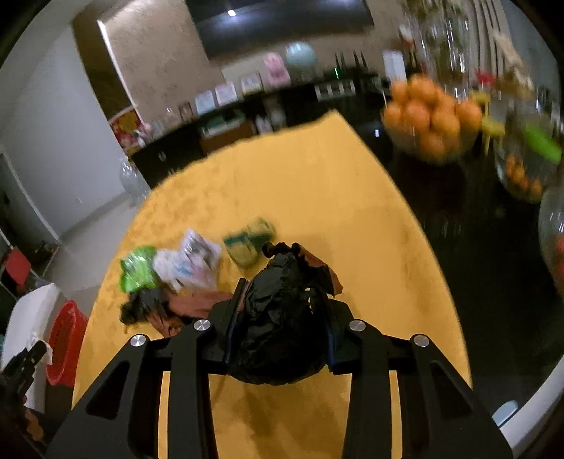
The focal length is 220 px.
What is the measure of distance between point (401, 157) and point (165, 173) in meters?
1.430

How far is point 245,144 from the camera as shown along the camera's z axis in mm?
548

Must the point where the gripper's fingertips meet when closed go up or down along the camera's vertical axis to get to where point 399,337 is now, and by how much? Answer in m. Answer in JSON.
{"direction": "down", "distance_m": 0.045}

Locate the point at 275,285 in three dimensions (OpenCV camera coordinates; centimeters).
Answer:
(-0.2, 2.3, 9.4)

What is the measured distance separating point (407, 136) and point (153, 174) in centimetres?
151.5

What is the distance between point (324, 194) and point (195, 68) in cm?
164.1

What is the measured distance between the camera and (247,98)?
3.485 feet

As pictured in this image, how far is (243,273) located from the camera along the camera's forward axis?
0.236m

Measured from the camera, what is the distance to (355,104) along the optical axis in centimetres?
104.4

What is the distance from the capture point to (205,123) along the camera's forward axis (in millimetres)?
1202

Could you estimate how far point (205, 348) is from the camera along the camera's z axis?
0.221 ft

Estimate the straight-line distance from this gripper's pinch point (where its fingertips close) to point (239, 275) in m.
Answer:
0.117

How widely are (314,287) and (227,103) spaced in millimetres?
1322

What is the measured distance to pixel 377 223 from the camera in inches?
8.80

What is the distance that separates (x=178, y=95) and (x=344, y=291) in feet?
5.961

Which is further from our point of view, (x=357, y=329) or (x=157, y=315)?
(x=157, y=315)

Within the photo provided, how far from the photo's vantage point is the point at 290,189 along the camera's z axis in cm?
32.6

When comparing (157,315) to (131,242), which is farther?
(131,242)

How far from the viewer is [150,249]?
0.240 meters

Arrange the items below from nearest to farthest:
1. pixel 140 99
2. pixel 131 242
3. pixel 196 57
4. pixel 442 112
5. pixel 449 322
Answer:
pixel 449 322, pixel 442 112, pixel 131 242, pixel 196 57, pixel 140 99

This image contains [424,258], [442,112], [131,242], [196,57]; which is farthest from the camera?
[196,57]

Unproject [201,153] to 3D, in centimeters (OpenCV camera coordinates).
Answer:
(-51.6, -51.4, 127.9)

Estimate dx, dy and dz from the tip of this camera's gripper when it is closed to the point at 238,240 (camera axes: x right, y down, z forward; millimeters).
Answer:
(-47, -28, 105)

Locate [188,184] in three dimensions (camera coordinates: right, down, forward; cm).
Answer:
(-21.6, -11.1, 46.8)

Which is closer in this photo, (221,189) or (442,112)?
(442,112)

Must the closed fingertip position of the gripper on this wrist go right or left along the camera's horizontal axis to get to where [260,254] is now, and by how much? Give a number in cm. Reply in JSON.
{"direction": "left", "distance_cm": 2.4}

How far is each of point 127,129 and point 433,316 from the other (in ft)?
7.081
